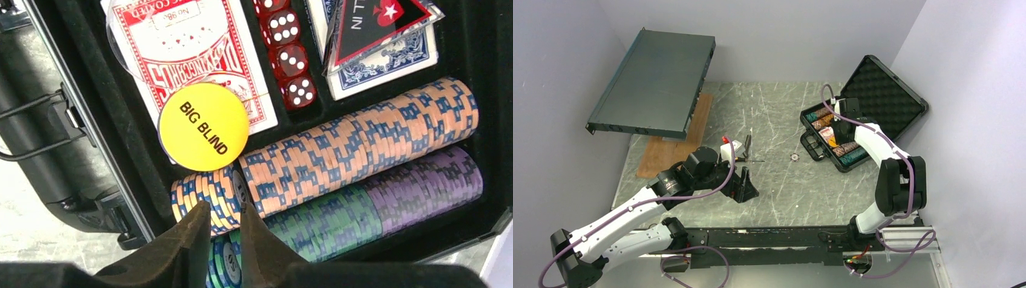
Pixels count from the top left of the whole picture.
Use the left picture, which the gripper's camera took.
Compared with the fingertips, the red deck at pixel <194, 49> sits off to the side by 1.6 centimeters left.
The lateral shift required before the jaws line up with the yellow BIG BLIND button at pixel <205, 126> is 1.2 centimeters left.
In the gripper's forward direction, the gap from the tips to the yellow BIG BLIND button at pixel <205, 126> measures 5.0 centimeters.
